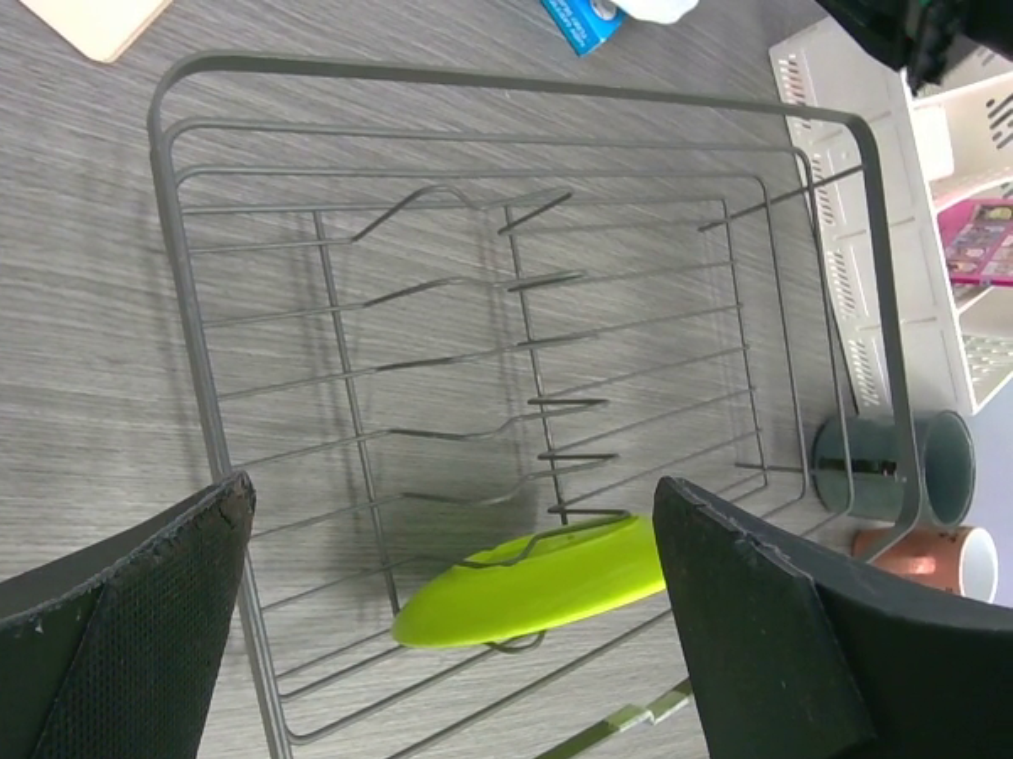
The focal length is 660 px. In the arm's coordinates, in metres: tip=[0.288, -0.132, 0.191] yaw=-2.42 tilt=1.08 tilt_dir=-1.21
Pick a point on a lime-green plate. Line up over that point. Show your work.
Lime-green plate: at (599, 565)
Going straight down, the gripper lands at: (247, 479)
Offset right in the picture ≈ 0.090 m
Offset up in the picture ≈ -0.030 m
Picture right, in the arm's axes = (cos(yaw), sin(yaw)) = (cos(-2.42), sin(-2.42)) = (-0.751, -0.661)
Picture up, in the arm's axes = (-sin(yaw), cos(yaw)) = (0.661, -0.751)
Move = offset right × picture right + offset up × picture up = 0.090 × (-0.751, -0.661) + (-0.030) × (0.661, -0.751) = (-0.087, -0.037) m
Target = tip + move = (0.288, -0.132) + (-0.087, -0.037) = (0.201, -0.169) m
Length of the move = √((-0.087)² + (-0.037)²) = 0.095 m
Lined up already (within 0.02 m)? 0.095 ≥ 0.02, so no
